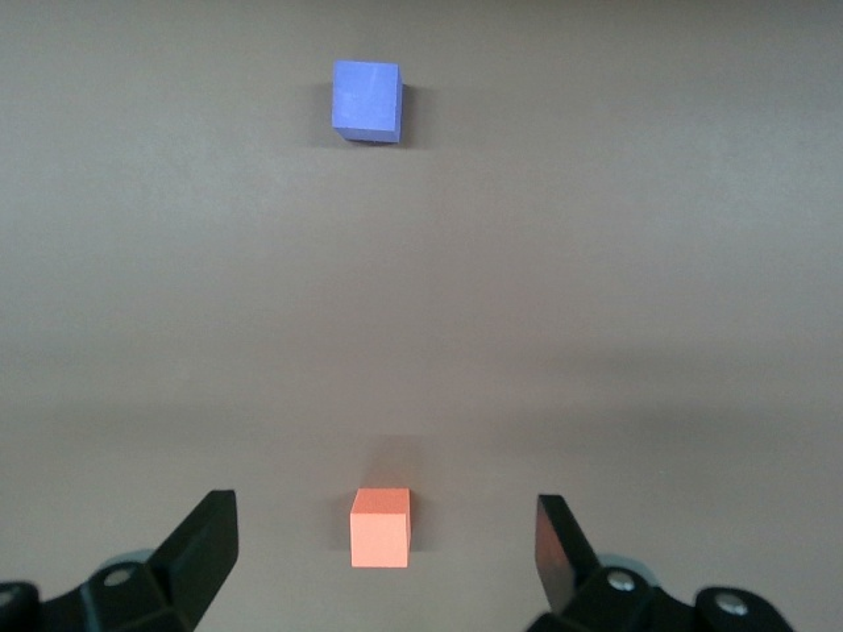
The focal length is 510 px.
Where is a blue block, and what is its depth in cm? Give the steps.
Pixel: (366, 86)
Edge pixels: (333, 100), (400, 103)
Apparent span = sqrt((400 - 333)^2 + (103 - 100)^2) = 67 px
Real span: about 6.3 cm
Depth = focal length * real span / apparent span = 510 * 6.3 / 67 = 48.0 cm
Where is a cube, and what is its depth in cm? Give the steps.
Pixel: (382, 510)
Edge pixels: (380, 489), (380, 566)
Apparent span = 566 - 489 = 77 px
Real span: about 8.2 cm
Depth = focal length * real span / apparent span = 510 * 8.2 / 77 = 54.3 cm
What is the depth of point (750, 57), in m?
0.514
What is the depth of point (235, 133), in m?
0.536
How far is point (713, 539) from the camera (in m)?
0.599
